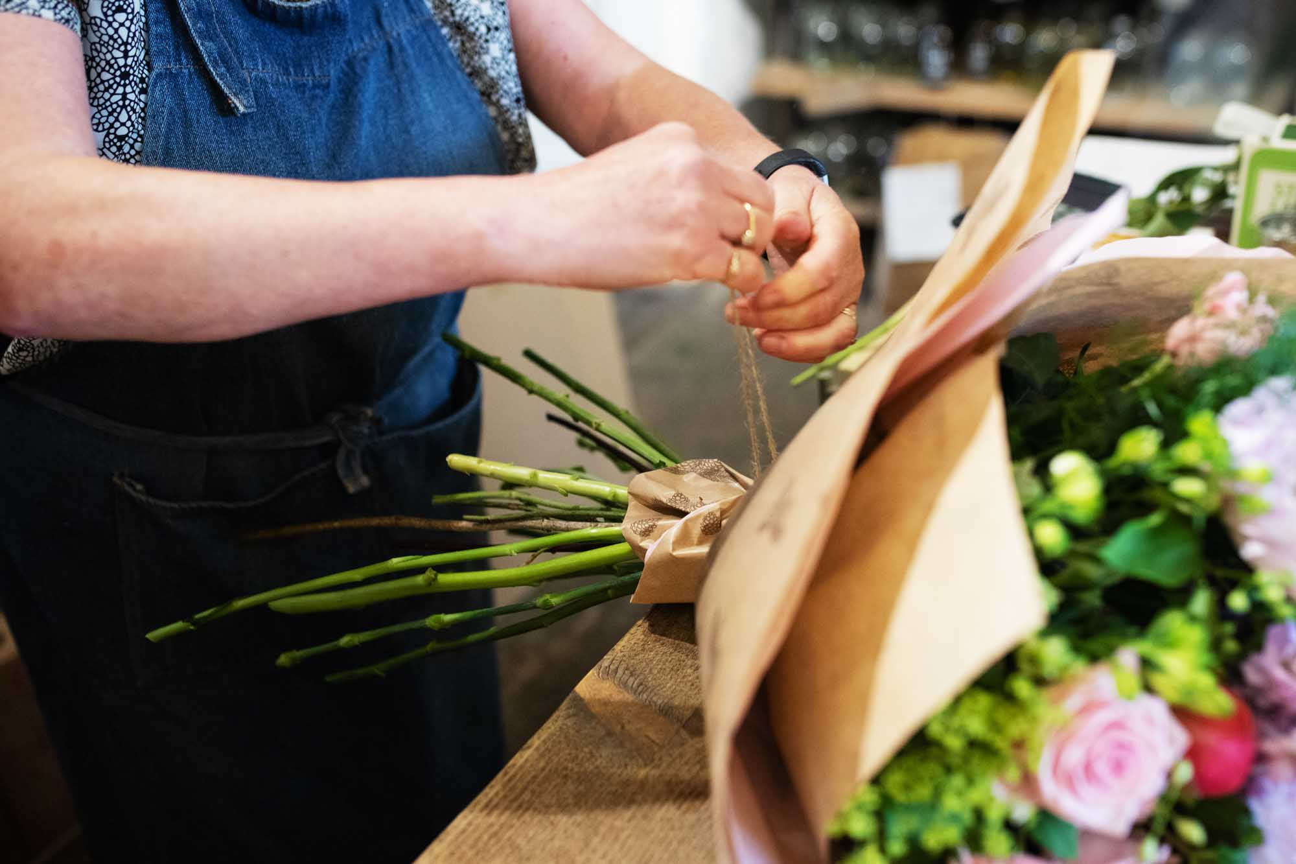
- How wide is the green flower stem at x=389, y=568 where the fingers would close on it? Give it in inches.
- Just about 0.3 inches.
- I'm wondering how far the green flower stem at x=389, y=568 is from the kraft paper wrapping at x=814, y=505. Give it in inches.
- Straight line: 12.5 inches.
- Could you estimate how far the green flower stem at x=389, y=568 is from the camera? Give it in inches.
- Roughly 29.3 inches.
- Let me know the depth of the apron tie at x=351, y=444. Give it in inches.
- It's roughly 36.4 inches from the lens.
